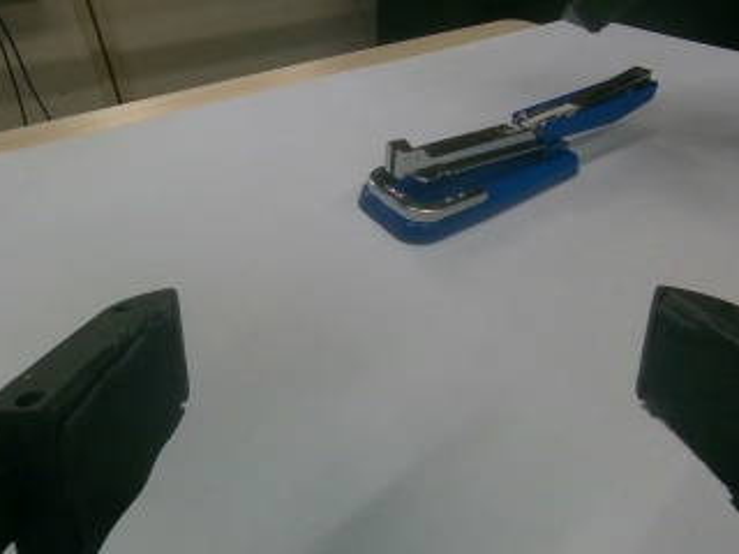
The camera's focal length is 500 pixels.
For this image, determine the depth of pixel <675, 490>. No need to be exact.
157 mm.
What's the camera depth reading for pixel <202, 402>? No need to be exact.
177 mm from the camera.
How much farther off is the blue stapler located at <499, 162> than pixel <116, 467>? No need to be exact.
The blue stapler located at <499, 162> sits 206 mm further back.
